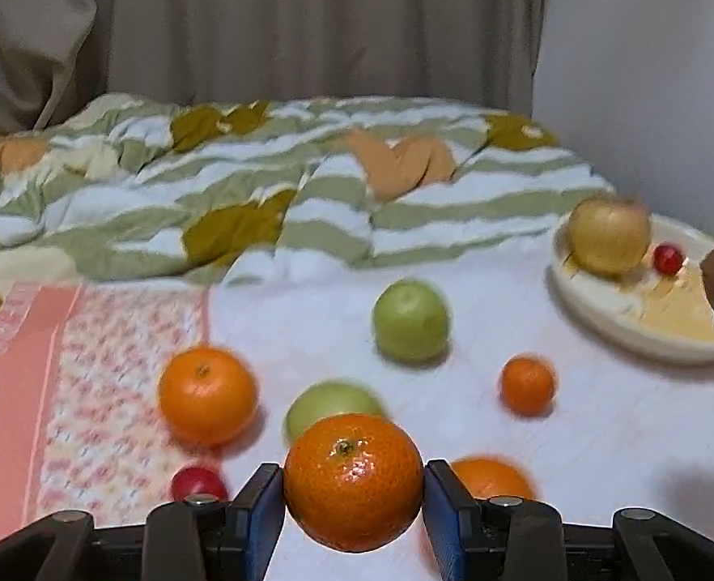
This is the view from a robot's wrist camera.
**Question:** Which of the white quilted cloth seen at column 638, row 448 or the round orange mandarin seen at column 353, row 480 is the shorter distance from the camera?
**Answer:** The round orange mandarin.

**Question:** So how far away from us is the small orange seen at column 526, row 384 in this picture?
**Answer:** ~35 centimeters.

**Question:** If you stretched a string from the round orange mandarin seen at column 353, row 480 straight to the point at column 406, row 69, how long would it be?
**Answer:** ~159 centimeters.

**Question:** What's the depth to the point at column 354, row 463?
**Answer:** ~14 centimeters.

